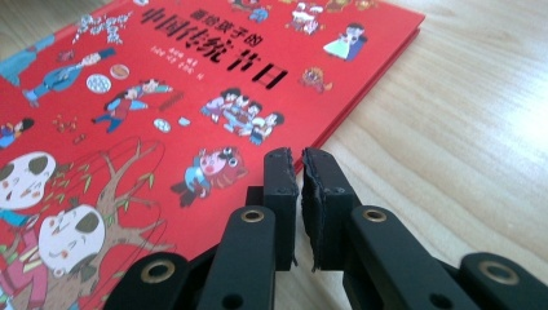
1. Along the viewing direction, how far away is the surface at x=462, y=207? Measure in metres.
0.109 metres
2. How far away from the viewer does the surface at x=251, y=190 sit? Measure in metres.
0.087 metres
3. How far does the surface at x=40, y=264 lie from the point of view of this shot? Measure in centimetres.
9.7 centimetres
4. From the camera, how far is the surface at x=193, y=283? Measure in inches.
2.3 inches
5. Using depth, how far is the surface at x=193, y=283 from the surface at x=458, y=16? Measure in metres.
0.207 metres
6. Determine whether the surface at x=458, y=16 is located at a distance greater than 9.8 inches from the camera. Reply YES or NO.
NO
